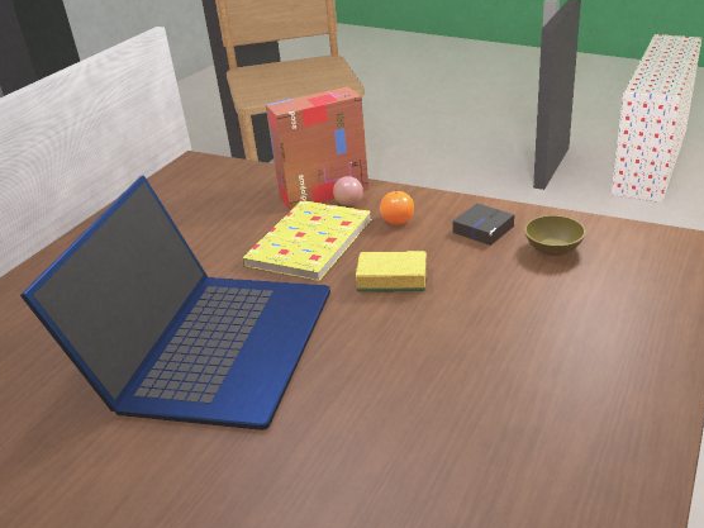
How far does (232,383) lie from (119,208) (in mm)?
311

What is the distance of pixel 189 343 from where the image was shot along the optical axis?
116.1cm

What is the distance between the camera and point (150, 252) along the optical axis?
119.8 centimetres

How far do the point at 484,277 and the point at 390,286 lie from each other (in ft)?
0.512

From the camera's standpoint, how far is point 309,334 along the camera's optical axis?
45.78 inches

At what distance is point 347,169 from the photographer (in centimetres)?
151.4

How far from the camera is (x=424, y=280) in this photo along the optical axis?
48.61 inches

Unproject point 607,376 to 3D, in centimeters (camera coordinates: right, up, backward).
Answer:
(34.8, -15.4, -103.7)

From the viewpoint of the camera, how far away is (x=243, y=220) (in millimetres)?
1490

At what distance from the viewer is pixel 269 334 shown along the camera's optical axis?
1.164 m

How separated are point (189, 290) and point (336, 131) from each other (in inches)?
16.69

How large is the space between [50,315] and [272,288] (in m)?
0.368

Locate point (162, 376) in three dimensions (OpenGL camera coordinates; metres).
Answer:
(-0.264, -0.158, -1.103)

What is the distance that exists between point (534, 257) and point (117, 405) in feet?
2.290

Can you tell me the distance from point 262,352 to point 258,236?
358 mm

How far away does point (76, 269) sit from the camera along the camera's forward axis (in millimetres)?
1058

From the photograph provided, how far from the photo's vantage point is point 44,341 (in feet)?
4.004

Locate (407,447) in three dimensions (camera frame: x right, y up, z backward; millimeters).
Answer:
(69, -230, -963)
